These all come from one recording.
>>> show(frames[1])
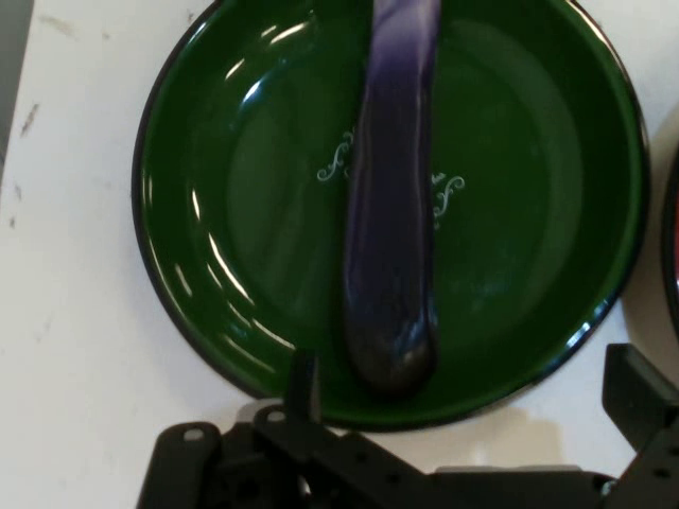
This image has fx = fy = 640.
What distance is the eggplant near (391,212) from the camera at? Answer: It's roughly 26.8 cm from the lens.
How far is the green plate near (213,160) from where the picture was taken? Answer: Estimated at 31.7 cm.
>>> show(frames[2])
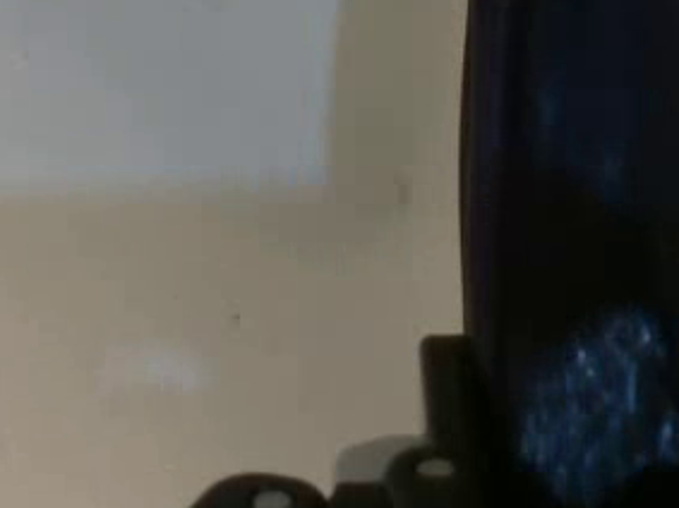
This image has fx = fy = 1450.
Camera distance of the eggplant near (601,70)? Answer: Estimated at 16.6 cm.
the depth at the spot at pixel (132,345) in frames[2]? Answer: Somewhere near 30.2 cm.
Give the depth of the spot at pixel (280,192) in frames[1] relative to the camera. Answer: That's 31.4 cm.
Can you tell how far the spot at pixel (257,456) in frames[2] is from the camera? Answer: The spot at pixel (257,456) in frames[2] sits about 30.4 cm away.
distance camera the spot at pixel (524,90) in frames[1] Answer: Approximately 30.4 cm.
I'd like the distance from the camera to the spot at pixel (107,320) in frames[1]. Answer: It's 31.5 cm away.
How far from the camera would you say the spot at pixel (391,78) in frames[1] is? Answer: That's 28.2 cm.
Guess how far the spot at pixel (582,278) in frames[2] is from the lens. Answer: Around 16.5 cm.
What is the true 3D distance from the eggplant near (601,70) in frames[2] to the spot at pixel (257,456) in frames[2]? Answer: Estimated: 15.9 cm.
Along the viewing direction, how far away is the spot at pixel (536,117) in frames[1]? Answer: It's 30.2 cm away.
